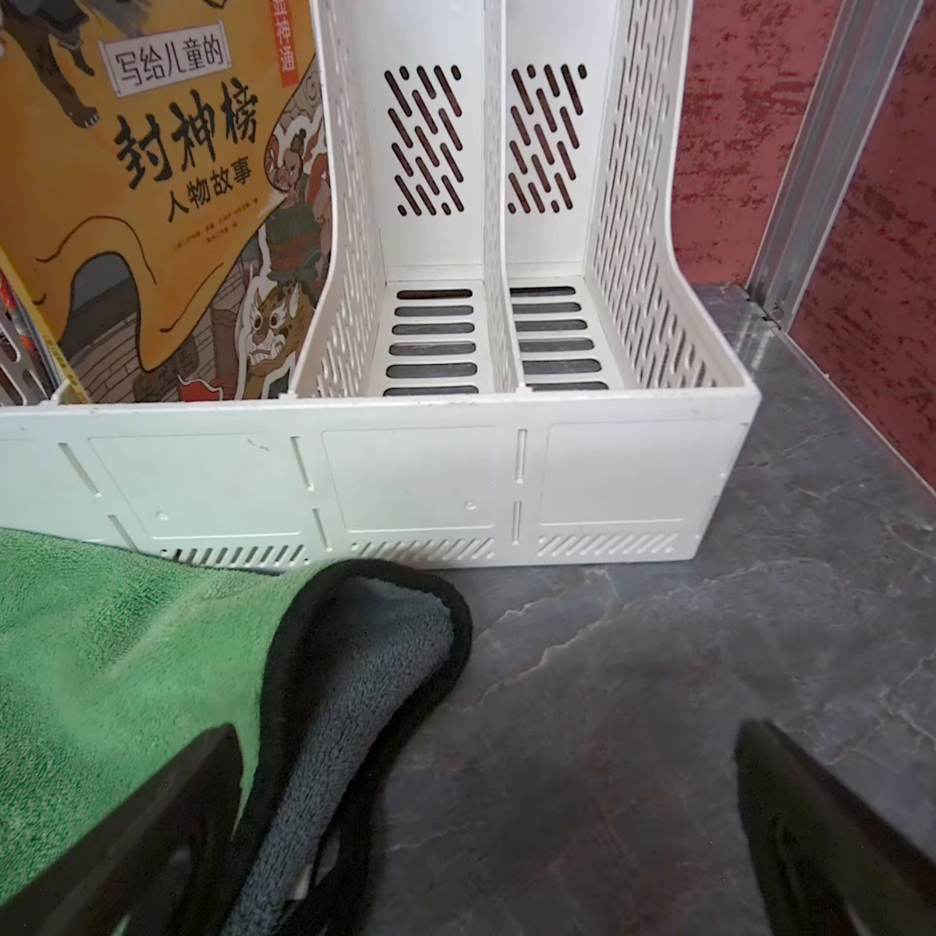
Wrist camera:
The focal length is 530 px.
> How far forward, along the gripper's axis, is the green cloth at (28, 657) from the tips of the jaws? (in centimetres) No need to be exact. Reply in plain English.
The approach depth from the fingertips to the green cloth is about 7 cm.
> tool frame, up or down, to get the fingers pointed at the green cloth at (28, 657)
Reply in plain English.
To aim directly at the green cloth at (28, 657), the end effector must shift, in its own frame, down.
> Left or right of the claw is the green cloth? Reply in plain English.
Compared with the jaws, the green cloth is off to the left.
